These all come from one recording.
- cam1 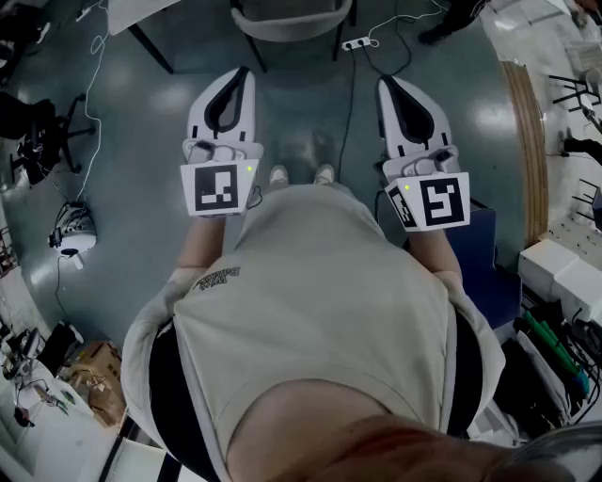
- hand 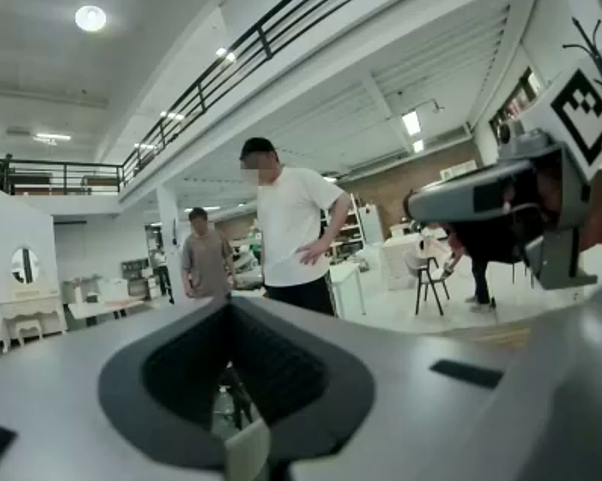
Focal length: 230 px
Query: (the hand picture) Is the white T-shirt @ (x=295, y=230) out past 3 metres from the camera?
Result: no
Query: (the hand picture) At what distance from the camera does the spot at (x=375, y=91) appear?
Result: approx. 2.30 metres
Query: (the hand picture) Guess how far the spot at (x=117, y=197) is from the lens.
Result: approx. 4.51 metres
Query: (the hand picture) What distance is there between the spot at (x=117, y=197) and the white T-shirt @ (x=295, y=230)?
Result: approx. 5.64 metres
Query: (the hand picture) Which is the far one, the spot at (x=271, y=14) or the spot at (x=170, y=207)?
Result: the spot at (x=170, y=207)
